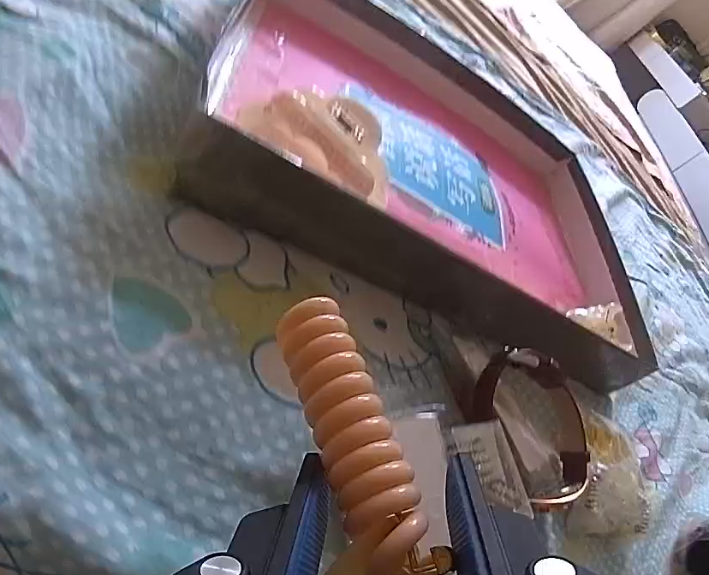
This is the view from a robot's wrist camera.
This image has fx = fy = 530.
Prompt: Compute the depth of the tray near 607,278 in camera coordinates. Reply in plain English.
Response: The camera is separated from the tray near 607,278 by 14.3 inches.

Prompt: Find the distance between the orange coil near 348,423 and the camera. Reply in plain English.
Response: The camera is separated from the orange coil near 348,423 by 4.4 inches.

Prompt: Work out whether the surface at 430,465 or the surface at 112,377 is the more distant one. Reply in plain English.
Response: Comparing the surface at 430,465 with the surface at 112,377, the object at greater depth is the surface at 430,465.

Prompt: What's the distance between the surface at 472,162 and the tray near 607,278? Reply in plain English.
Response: In the real scene, the surface at 472,162 and the tray near 607,278 are separated by 5.2 inches, point to point.

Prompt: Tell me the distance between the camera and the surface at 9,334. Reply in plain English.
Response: The range from the camera to the surface at 9,334 is 4.8 inches.

